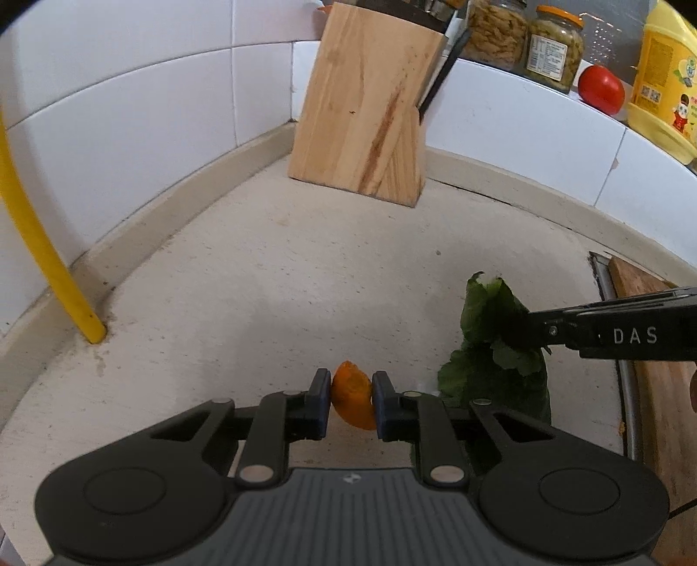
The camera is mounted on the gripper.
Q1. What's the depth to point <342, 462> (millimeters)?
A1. 161

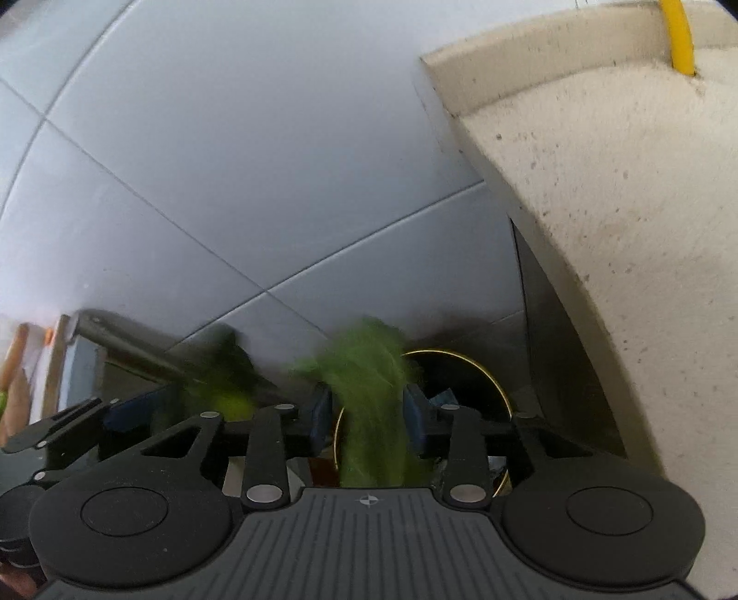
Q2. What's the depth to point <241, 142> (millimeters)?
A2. 184

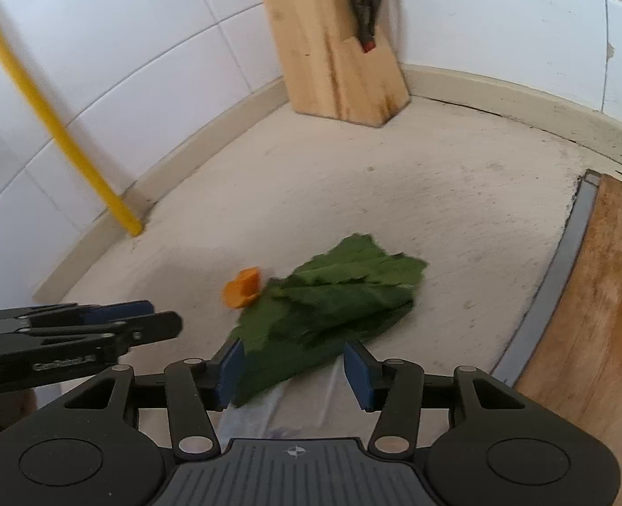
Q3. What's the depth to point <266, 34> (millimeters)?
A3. 469

